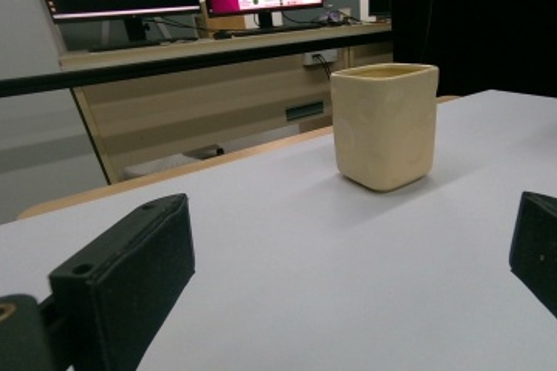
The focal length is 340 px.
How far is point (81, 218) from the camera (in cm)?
33.9
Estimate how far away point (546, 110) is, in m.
0.526
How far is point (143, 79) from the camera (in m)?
1.259
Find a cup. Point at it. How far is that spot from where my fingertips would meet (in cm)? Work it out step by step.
Where the fingertips would meet: at (343, 207), depth ≈ 11.4 cm
Cup: at (382, 93), depth ≈ 28.1 cm
Forward = object depth − fingertip depth = 28.1 − 11.4 = 16.7 cm
Right of the fingertips ≈ 4.7 cm
Down from the fingertips ≈ -8.5 cm
Distance = √(forward² + right² + down²) = √(16.7² + 4.7² + (-8.5)²) = 19.3 cm
